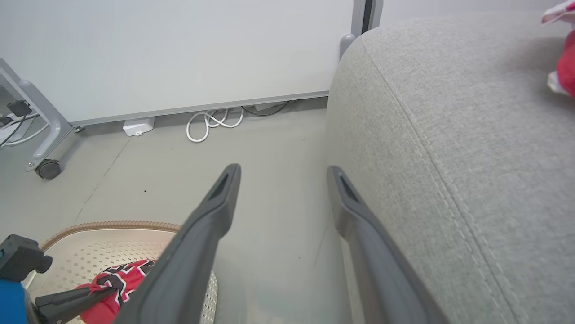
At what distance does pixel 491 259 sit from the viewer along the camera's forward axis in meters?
0.104

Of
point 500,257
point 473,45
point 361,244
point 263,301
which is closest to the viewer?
point 361,244

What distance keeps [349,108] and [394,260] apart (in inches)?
9.37

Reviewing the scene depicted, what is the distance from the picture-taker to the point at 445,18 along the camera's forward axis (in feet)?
0.927

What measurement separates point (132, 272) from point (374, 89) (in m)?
0.398

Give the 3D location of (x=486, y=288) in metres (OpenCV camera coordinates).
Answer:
(0.098, 0.062, 0.101)

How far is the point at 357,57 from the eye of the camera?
29.6 centimetres

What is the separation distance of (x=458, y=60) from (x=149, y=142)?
816mm

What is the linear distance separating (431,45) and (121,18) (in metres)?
0.666

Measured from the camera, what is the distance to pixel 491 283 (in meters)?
0.100

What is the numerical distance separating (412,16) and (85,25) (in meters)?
0.828

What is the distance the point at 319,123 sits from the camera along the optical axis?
71.2cm

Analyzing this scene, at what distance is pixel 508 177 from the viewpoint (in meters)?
0.119

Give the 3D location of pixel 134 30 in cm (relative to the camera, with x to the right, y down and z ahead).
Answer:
(-38.2, -33.1, 53.6)

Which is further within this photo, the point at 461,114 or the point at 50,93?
the point at 50,93

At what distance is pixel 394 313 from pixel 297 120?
705mm

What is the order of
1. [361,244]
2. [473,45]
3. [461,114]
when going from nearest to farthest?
1. [361,244]
2. [461,114]
3. [473,45]

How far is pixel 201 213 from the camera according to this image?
77 millimetres

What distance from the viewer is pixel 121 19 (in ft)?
1.689

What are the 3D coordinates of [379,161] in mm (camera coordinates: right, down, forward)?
(83, 0, 193)

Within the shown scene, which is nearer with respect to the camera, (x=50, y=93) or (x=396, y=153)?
(x=396, y=153)

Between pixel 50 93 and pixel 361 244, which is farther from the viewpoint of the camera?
pixel 50 93

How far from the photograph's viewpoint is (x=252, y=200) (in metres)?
0.537
